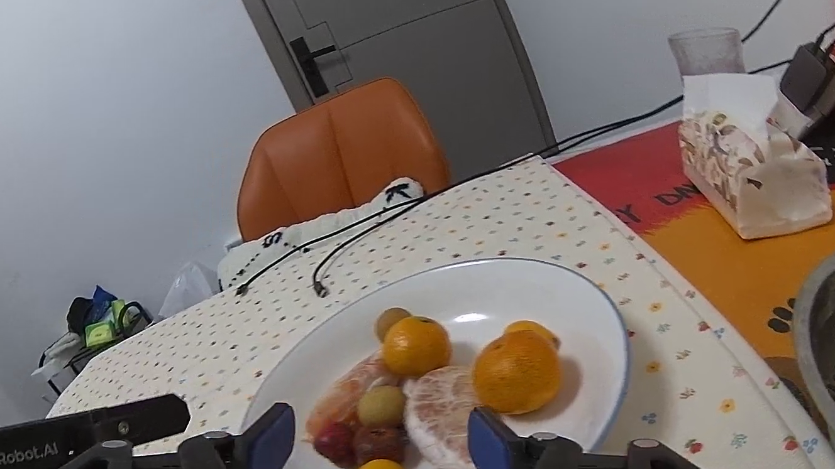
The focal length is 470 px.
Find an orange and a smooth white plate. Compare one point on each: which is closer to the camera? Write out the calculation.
Orange: pixel (415, 344), depth ≈ 25.5 cm
Smooth white plate: pixel (475, 299), depth ≈ 28.9 cm
Depths: 25.5 < 28.9
Answer: orange
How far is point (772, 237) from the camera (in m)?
0.237
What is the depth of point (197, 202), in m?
1.735
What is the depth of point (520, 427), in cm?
21.1
